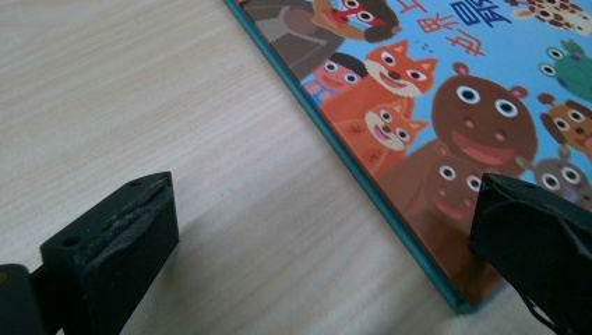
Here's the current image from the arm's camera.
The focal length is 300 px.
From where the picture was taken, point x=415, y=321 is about 3.8 in away.
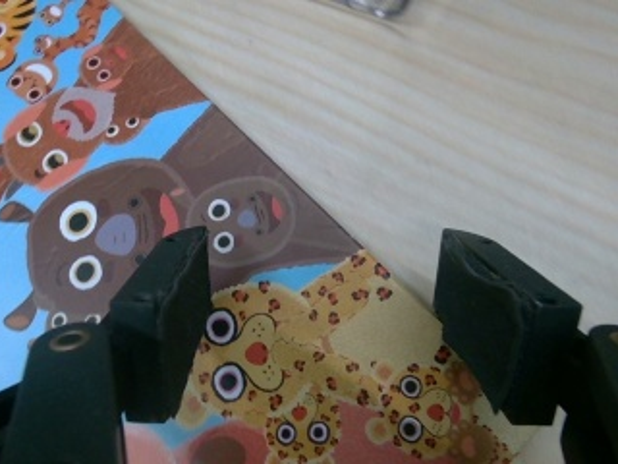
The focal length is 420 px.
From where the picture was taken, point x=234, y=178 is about 5.2 in away.
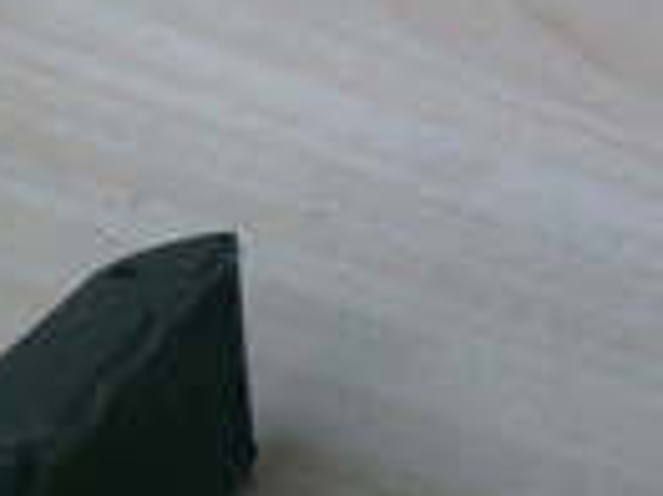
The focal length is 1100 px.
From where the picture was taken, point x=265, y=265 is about 4.7 in away.
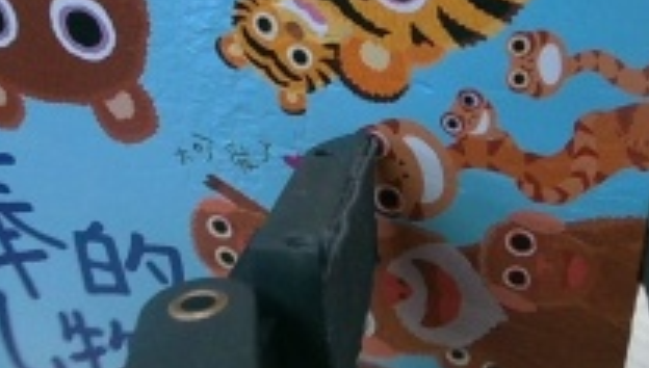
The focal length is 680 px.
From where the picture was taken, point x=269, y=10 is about 3.6 in away.
